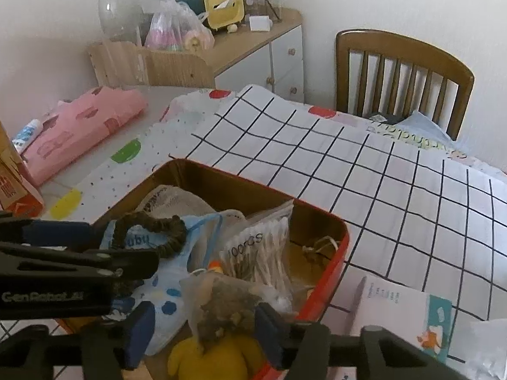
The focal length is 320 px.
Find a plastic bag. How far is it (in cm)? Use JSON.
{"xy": [218, 303], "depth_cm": 18.8}
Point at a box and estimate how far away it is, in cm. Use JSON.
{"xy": [418, 316], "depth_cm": 19.9}
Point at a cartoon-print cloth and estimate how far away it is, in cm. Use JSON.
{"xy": [161, 290], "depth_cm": 23.2}
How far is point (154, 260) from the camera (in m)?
0.175
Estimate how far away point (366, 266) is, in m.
0.262
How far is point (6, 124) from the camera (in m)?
0.575
